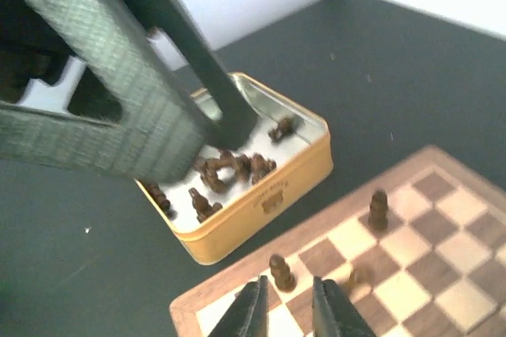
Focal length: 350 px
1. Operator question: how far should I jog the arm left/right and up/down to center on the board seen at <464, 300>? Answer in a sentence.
For the TCP to aim directly at the board seen at <464, 300>, the required in-plane correction is 12.6 centimeters right and 11.3 centimeters down.
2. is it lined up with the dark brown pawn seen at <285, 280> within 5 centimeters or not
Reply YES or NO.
NO
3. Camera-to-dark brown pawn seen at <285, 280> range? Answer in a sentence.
Seen from the camera, the dark brown pawn seen at <285, 280> lies at a depth of 26.3 centimeters.
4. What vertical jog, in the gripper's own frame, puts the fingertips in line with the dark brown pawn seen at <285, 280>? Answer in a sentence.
In gripper coordinates, the vertical correction needed to align with the dark brown pawn seen at <285, 280> is 11.3 centimeters down.
